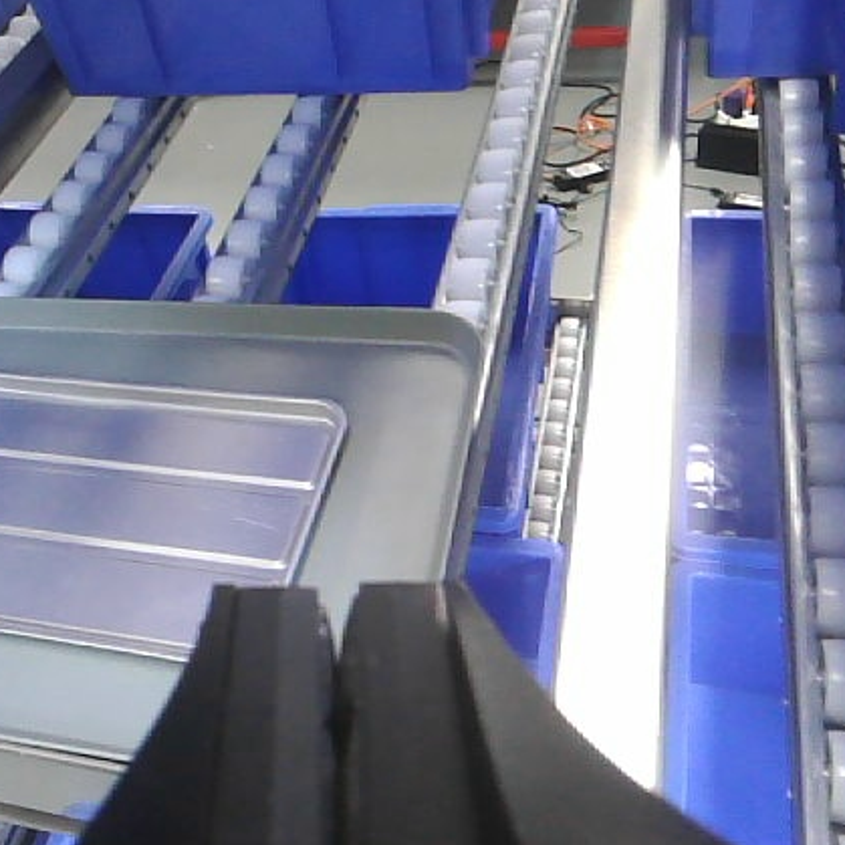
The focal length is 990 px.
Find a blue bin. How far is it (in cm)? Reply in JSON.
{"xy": [150, 11], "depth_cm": 70.4}
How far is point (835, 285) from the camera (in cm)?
50.6
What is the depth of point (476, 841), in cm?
7.7
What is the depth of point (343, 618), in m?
0.368
